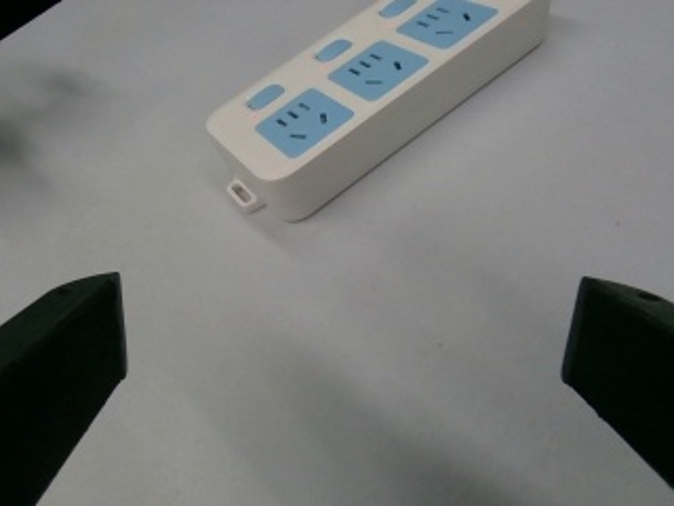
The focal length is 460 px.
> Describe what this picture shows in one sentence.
A white power strip with blue sockets and switches lies on a pale grey surface, with two black gripper fingers at the left and right edges of the view.
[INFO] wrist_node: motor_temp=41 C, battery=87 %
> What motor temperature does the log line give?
41 C
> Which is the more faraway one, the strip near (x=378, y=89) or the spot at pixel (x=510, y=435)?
The strip near (x=378, y=89)
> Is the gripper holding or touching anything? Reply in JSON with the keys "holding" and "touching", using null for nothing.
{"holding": null, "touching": null}
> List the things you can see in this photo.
power strip, two black gripper fingers, pale grey surface
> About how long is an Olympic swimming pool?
50 metres
